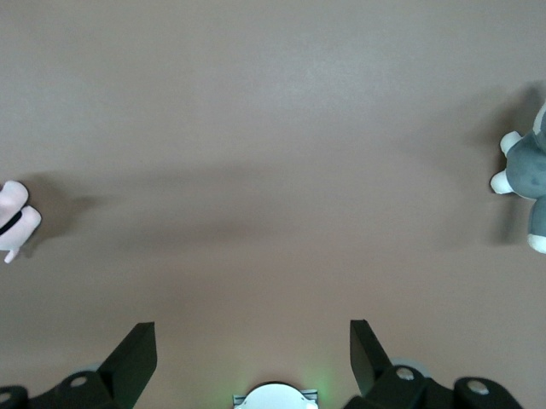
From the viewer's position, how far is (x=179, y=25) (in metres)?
0.534

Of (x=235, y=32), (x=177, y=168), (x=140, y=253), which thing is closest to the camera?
(x=235, y=32)

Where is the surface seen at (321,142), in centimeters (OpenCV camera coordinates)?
(8.1, -11.2, 58.4)

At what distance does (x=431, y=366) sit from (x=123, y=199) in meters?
0.722

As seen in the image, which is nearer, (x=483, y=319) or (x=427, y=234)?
(x=427, y=234)

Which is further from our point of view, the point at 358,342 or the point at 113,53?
the point at 113,53

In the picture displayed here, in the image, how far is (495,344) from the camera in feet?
2.276

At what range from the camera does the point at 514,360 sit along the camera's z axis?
0.704 meters

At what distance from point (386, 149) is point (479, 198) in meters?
0.203

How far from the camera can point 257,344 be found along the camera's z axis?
2.261 ft

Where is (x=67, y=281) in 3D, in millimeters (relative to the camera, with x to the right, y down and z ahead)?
(-411, 150, 648)

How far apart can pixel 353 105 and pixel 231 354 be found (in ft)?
1.813

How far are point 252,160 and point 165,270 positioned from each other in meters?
0.276

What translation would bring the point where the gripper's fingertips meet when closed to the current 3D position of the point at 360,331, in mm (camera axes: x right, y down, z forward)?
(46, -8, -28)

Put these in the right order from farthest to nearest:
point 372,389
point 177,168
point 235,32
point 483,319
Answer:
point 483,319 > point 177,168 > point 235,32 > point 372,389

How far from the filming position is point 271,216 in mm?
618

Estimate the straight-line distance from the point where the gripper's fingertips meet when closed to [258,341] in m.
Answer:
0.570

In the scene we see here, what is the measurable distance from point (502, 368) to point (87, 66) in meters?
1.011

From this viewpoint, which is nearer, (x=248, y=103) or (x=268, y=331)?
(x=248, y=103)

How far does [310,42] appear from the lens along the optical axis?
54.1 cm

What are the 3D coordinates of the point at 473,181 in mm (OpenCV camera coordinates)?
(366, -46, 603)

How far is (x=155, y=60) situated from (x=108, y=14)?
9.9cm

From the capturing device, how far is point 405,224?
624 mm

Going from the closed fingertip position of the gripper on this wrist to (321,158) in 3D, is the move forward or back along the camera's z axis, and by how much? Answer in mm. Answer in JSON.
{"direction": "forward", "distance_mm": 427}

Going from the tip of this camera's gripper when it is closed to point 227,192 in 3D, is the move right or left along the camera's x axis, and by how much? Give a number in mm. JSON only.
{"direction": "left", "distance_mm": 77}

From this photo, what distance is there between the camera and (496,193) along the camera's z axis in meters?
0.610

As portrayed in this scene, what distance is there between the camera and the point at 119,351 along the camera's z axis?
12.2 centimetres
